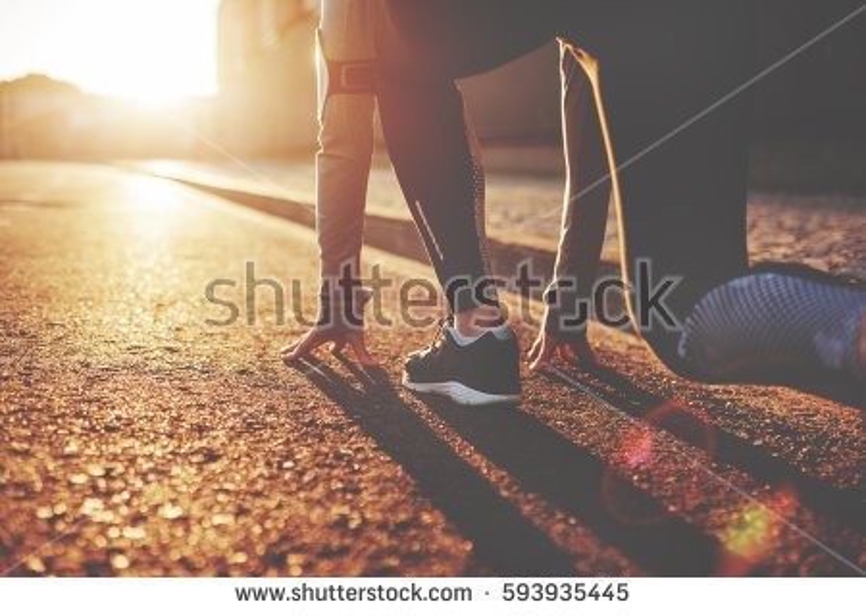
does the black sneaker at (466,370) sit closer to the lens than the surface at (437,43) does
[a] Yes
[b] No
b
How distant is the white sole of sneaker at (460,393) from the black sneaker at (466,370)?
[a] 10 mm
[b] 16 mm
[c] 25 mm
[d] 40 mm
d
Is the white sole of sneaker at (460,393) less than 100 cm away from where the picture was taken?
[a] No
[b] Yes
a
